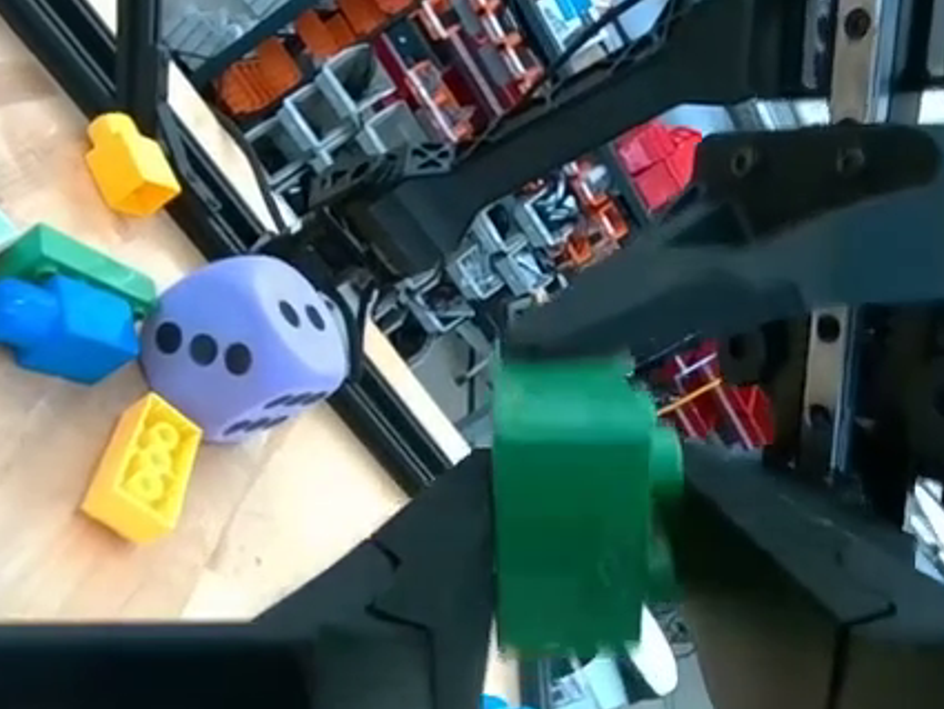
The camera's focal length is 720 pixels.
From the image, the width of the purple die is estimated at 103 mm.
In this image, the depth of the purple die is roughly 362 mm.
